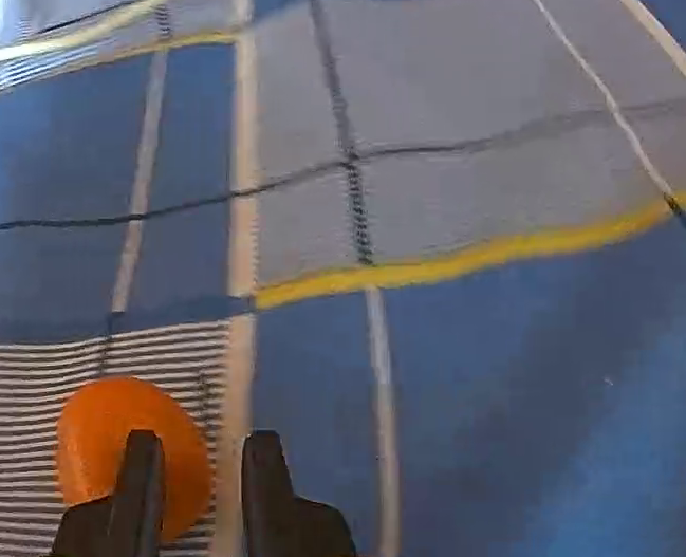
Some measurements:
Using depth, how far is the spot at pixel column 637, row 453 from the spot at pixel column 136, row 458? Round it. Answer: ~11 centimetres
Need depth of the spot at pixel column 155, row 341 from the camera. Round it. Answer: ~18 centimetres
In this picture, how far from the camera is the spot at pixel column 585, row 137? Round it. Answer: ~20 centimetres
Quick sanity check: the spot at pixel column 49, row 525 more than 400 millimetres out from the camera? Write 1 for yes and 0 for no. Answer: 0
